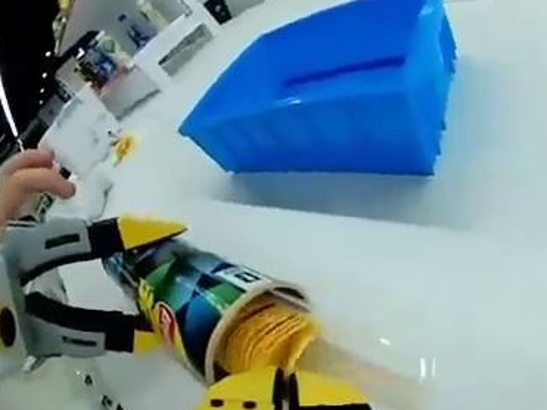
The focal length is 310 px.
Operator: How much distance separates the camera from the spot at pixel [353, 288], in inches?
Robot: Roughly 6.6 in.
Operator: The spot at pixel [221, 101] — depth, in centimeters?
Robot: Roughly 30.8 cm.
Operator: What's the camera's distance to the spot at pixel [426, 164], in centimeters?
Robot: Roughly 16.9 cm.
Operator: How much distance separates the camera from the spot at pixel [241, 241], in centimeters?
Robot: Roughly 25.1 cm.
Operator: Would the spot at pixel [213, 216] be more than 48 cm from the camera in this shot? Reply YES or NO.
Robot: NO.
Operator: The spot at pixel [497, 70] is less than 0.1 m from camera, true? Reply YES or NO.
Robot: NO.
